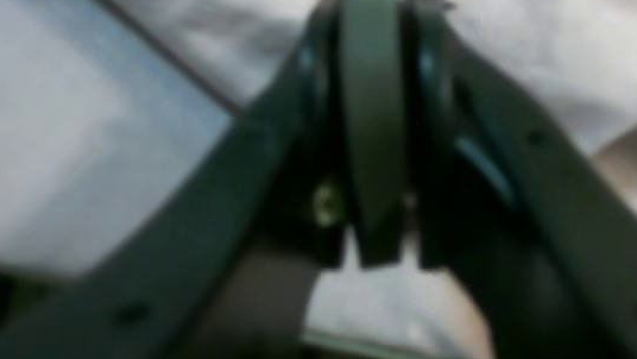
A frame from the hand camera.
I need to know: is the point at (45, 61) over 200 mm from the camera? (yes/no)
No
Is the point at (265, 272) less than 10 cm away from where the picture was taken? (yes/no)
Yes
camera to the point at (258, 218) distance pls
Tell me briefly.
Looking through the camera, the point at (258, 218) is about 7.4 cm away.
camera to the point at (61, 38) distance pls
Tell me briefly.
The depth of the point at (61, 38) is 15.9 cm.
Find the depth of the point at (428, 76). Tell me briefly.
From the viewpoint of this photo, the point at (428, 76) is 9.3 cm away.
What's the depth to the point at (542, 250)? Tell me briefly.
The camera is separated from the point at (542, 250) by 6.8 cm.
